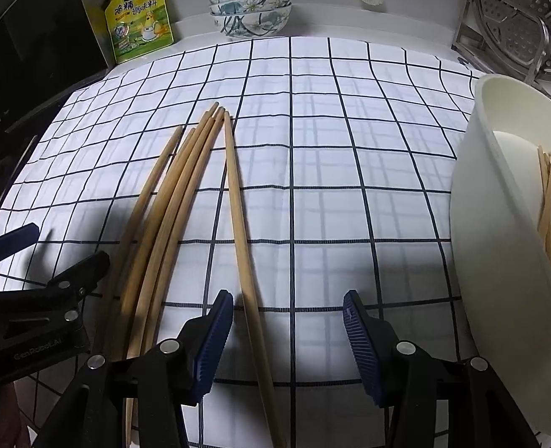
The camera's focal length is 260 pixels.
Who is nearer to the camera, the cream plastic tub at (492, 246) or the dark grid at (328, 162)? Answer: The cream plastic tub
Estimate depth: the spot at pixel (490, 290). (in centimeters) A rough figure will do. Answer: 8 cm
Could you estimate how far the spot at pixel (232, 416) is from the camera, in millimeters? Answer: 101 mm
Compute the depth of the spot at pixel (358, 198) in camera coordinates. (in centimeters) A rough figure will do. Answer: 16 cm
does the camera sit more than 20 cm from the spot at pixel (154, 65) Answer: Yes
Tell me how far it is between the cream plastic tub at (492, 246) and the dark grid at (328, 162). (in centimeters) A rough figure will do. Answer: 12 cm
